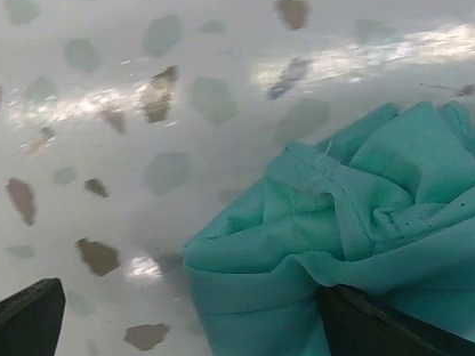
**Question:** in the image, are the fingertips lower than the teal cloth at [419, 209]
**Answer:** Yes.

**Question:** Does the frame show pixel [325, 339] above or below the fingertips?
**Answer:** Below.

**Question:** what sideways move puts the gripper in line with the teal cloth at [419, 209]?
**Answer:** Right: 6.6 centimeters.

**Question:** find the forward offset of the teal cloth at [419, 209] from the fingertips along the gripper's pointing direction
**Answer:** 0.7 centimeters.

